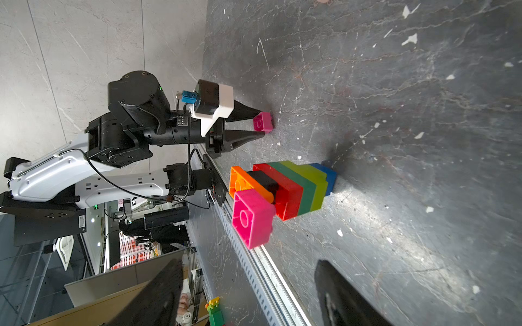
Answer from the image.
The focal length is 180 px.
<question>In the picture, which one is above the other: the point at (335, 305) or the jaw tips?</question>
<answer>the jaw tips</answer>
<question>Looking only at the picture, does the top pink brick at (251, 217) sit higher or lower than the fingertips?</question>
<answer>higher</answer>
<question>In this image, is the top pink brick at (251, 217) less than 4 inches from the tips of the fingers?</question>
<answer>yes</answer>
